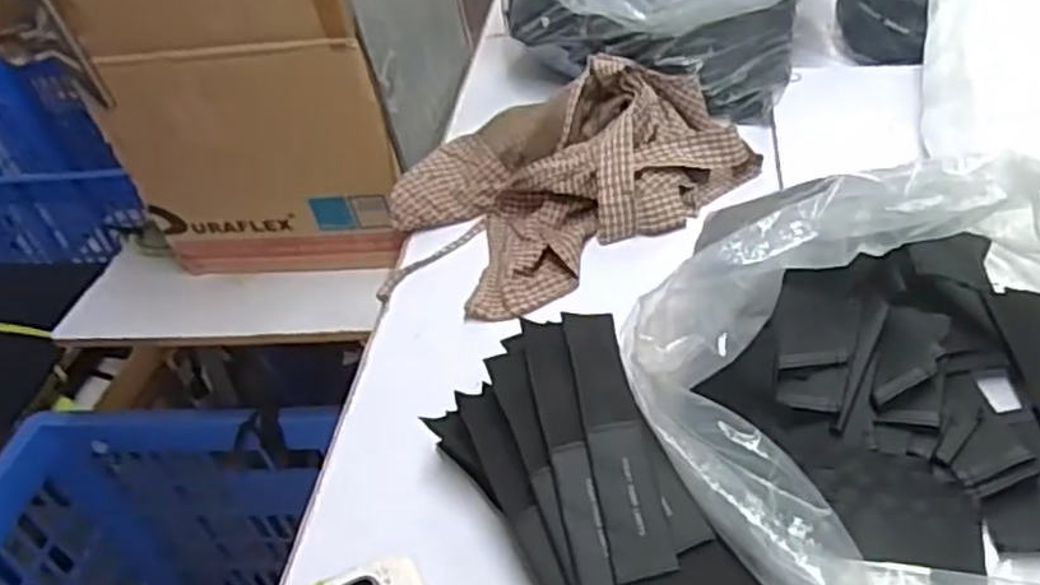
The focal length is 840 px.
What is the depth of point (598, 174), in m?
0.811
